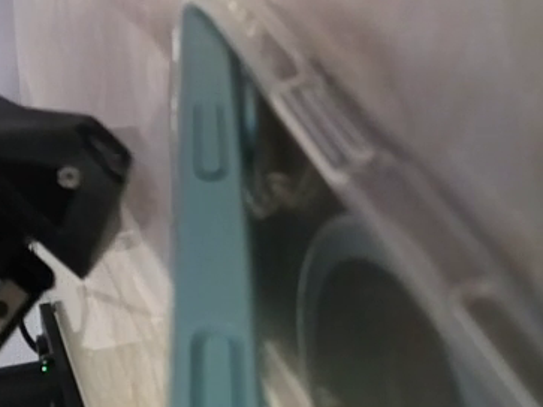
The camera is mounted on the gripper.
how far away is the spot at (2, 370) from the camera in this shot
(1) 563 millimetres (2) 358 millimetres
1
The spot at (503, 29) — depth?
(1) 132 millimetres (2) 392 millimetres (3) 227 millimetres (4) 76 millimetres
4
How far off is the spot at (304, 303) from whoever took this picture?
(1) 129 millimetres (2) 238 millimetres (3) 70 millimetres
1
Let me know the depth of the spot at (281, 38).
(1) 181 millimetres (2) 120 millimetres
2
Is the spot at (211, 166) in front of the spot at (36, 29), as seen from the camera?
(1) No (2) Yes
2
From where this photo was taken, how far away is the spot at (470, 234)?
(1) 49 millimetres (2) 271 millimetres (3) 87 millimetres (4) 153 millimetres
3
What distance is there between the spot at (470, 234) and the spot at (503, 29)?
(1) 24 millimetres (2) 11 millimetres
1
